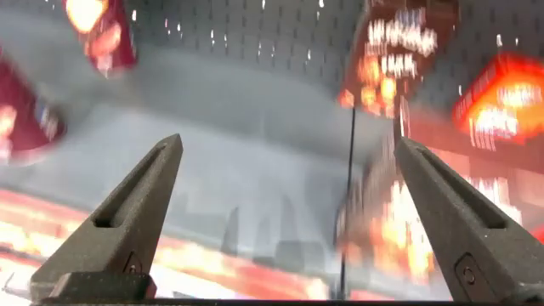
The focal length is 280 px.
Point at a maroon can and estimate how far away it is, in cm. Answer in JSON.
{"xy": [97, 16], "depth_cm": 34.4}
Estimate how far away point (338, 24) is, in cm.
39.5
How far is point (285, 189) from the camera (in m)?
0.308
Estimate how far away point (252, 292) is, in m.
0.243
